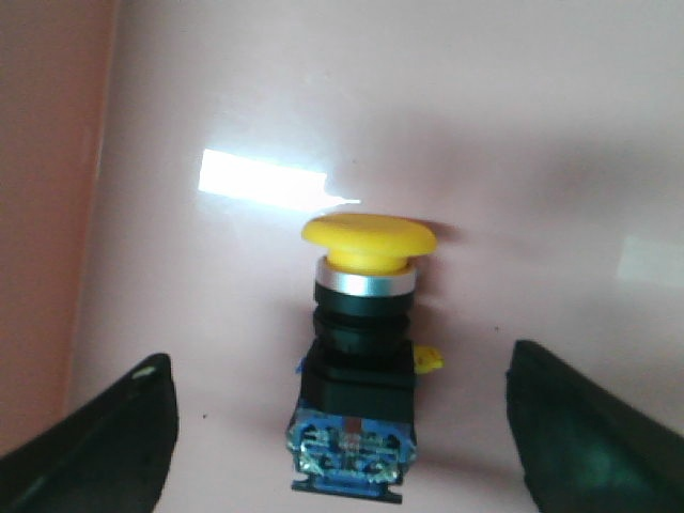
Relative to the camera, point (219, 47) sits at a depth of 167mm.
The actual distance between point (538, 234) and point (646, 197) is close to 34mm.
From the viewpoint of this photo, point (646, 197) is 164mm away.
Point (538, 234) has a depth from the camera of 167mm.
